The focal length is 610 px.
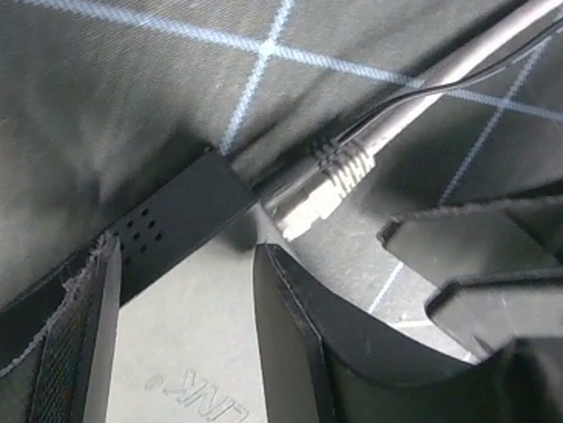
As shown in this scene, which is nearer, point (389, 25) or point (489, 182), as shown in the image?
point (389, 25)

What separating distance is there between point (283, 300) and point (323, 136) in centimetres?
8.8

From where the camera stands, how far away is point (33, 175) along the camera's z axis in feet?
0.454

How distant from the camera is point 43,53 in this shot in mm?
121

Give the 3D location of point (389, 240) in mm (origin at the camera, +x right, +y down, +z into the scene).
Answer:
(35, 9, 207)

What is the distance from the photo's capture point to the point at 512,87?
0.704 ft

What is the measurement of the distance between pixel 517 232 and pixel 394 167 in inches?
1.74

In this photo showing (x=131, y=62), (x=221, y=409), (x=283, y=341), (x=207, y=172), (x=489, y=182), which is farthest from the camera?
(x=489, y=182)

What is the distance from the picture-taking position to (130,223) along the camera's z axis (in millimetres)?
157

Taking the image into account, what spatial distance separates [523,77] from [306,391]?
0.553 ft

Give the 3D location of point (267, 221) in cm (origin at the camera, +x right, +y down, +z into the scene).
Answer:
(-0.4, 0.2, 15.7)

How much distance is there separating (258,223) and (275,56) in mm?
43

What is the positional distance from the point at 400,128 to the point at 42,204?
0.111 metres

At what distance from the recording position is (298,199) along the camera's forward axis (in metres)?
0.172

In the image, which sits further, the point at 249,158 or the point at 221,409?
the point at 221,409

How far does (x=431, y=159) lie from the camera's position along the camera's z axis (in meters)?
0.217

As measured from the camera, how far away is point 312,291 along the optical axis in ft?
0.352

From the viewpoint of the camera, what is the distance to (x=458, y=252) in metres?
0.211

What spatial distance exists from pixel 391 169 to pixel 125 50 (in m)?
0.107

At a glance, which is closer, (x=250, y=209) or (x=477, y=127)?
(x=250, y=209)

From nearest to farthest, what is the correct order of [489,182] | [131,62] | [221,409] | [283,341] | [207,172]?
[283,341] < [131,62] < [207,172] < [221,409] < [489,182]

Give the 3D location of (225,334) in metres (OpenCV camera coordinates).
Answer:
(-0.016, 0.035, 0.174)

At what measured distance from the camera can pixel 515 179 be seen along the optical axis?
0.834 feet
